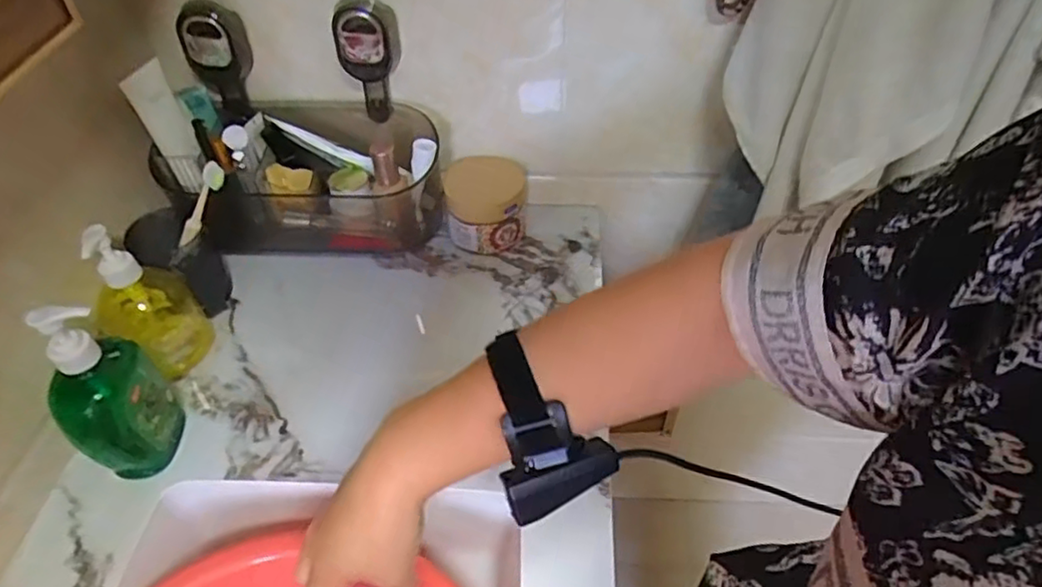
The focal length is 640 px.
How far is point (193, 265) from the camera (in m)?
0.656
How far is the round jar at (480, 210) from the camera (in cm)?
78.7
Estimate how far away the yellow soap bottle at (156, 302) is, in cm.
62.7
